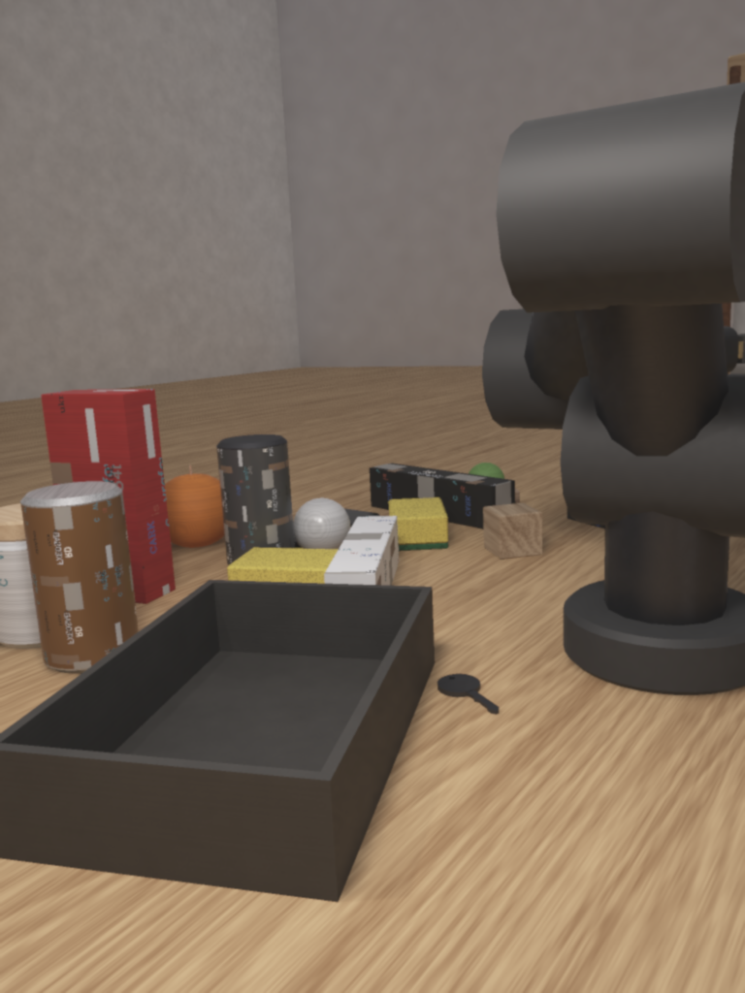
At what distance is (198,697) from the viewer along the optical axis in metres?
0.507

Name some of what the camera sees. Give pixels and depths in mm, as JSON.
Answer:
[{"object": "box", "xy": [122, 458], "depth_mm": 669}, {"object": "sponge", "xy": [420, 524], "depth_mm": 807}]

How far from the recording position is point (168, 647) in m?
0.505

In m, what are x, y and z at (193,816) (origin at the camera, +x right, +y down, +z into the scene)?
(-0.073, 0.131, 0.335)

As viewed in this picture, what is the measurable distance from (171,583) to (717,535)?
44.9 cm

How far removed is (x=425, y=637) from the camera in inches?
20.16

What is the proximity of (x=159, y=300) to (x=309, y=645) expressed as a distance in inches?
124.63

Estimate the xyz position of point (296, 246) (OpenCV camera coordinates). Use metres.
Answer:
(-0.379, -1.245, 4.088)

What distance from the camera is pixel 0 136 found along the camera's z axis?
2.848 meters

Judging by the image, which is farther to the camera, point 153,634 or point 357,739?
point 153,634

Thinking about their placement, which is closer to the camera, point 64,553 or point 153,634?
point 153,634

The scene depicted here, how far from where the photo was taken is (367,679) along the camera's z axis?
1.709 feet

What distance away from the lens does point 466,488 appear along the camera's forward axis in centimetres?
88.7

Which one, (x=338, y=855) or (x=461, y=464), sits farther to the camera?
(x=461, y=464)

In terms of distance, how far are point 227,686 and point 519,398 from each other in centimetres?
30.6

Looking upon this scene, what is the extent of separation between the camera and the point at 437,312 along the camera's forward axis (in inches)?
145.49

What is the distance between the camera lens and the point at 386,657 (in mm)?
427

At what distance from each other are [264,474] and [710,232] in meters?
0.471
